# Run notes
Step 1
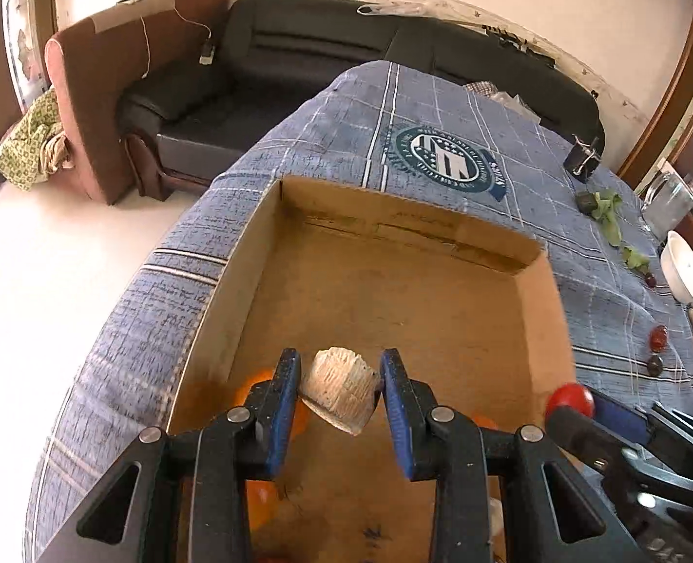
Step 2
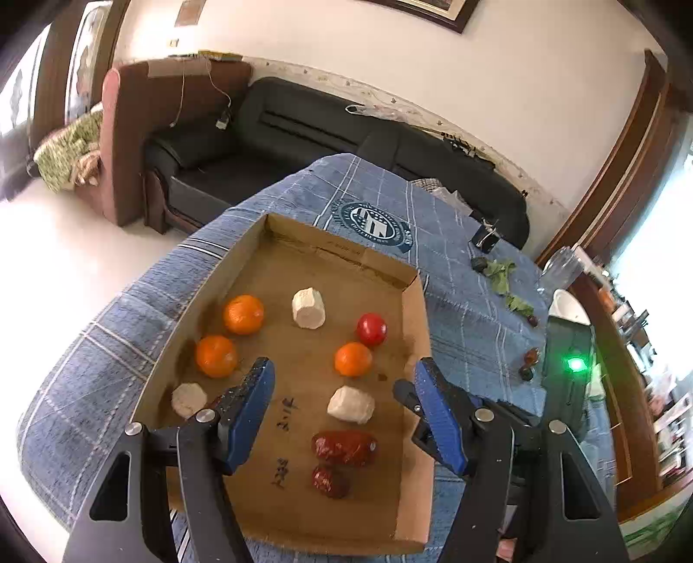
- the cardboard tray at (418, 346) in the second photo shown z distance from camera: 25.9 cm
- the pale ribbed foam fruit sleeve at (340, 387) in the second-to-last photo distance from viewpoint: 9.9 cm
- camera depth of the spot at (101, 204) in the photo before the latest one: 108.1 cm
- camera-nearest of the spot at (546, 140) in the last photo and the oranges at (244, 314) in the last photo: the oranges at (244, 314) in the last photo
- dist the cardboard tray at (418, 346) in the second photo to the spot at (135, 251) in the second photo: 141.7 cm
